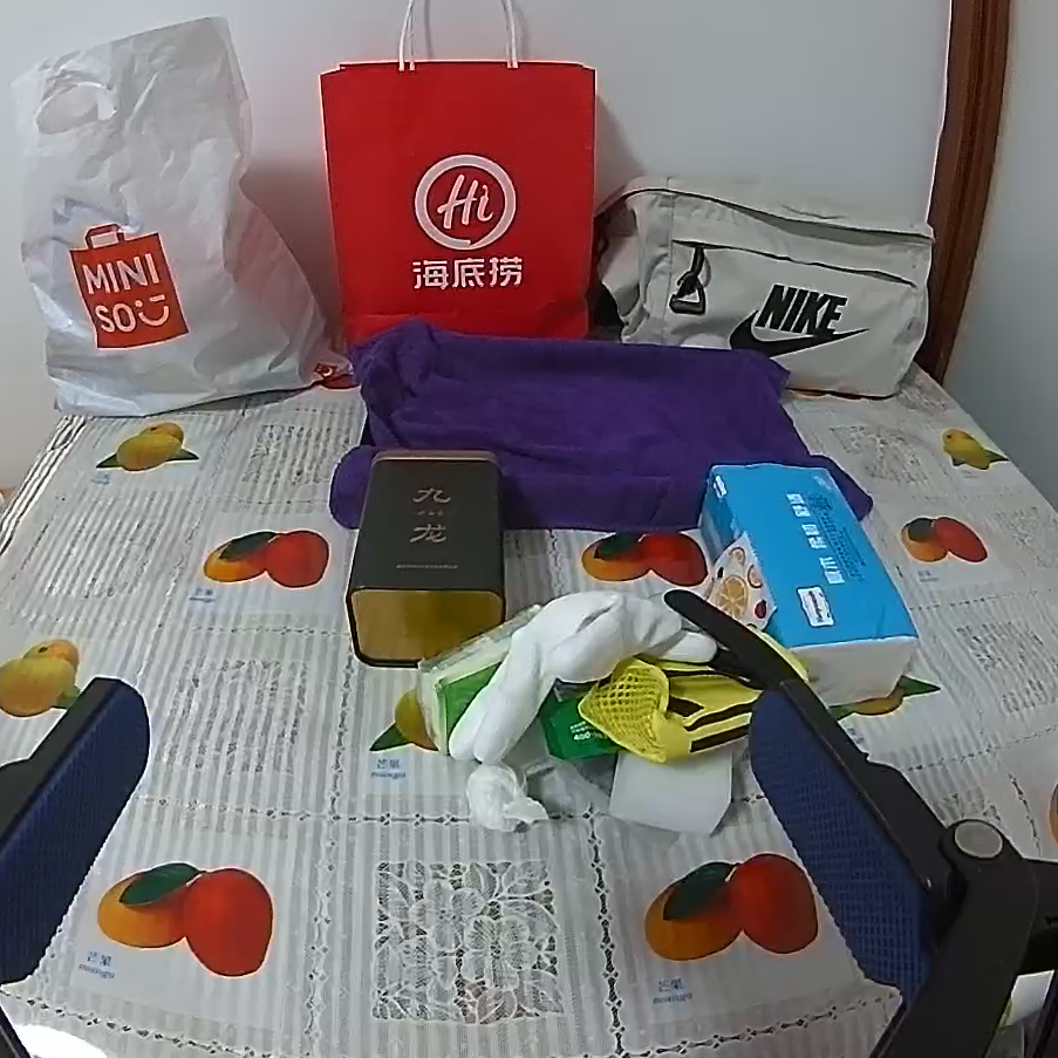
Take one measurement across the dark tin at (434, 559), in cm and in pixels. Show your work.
Real size ≈ 7.9 cm
Endpoints: (352, 559), (504, 559)
Size in the image = 504 - 352 = 152 px
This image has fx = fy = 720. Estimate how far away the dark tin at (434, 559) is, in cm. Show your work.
Depth = focal length · real size / size in the image = 720 · 7.9 / 152 = 37.4 cm
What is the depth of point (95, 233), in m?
0.48
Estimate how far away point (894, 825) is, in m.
0.07
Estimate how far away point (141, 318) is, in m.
0.52
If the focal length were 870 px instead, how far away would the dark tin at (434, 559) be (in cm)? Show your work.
Depth = focal length · real size / size in the image = 870 · 7.9 / 152 = 45.2 cm
